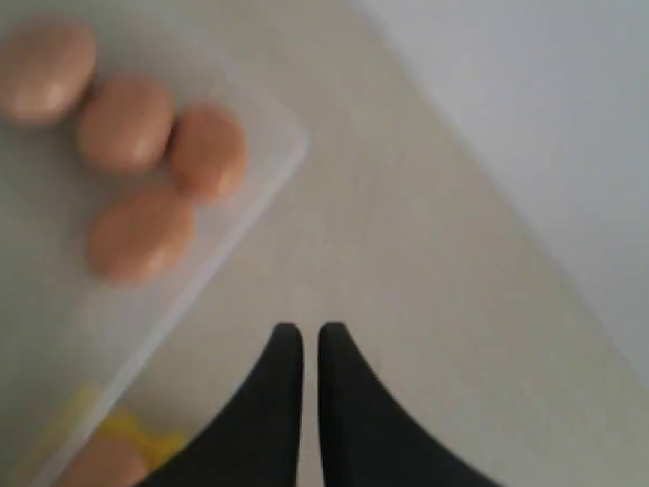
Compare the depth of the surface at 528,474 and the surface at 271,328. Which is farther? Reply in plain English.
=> The surface at 528,474 is more distant.
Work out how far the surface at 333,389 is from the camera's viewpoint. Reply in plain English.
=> Somewhere near 9.0 centimeters.
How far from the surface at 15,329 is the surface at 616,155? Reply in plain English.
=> 40.3 centimeters or so.
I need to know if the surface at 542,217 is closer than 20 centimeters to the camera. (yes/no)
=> No
